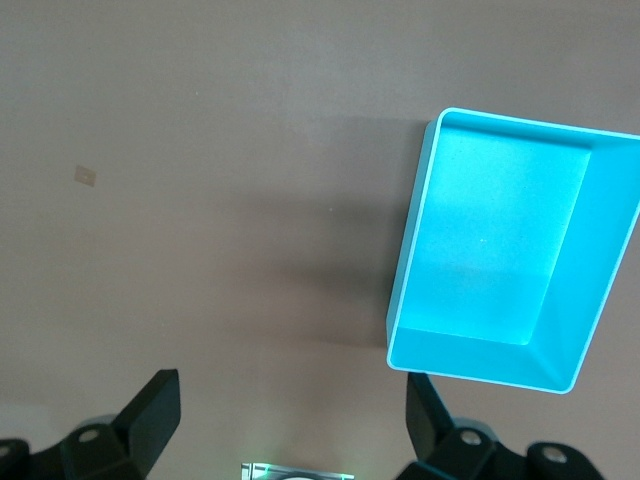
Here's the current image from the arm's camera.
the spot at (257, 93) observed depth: 507 mm
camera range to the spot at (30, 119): 529 mm
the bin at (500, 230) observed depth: 539 mm
